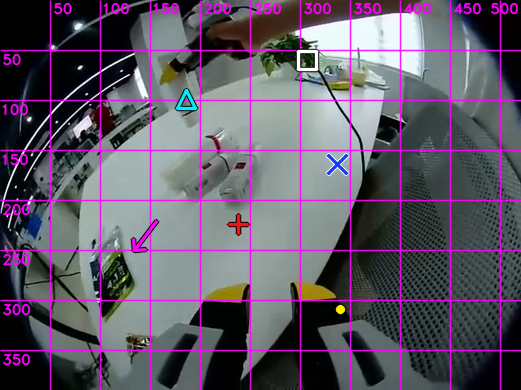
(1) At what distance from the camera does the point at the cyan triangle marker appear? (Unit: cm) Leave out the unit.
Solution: 27.6
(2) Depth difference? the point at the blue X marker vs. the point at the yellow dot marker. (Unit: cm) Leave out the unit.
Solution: 19.0
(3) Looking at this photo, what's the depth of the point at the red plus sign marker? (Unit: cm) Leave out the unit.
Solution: 21.4
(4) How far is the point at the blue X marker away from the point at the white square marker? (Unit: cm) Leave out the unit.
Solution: 108.9
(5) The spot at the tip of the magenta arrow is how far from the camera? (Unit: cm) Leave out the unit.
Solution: 21.0
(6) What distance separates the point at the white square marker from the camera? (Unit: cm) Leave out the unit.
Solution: 84.0
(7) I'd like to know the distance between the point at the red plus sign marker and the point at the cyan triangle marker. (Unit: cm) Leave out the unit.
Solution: 28.3
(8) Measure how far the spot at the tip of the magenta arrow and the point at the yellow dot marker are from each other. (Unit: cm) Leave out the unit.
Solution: 28.9
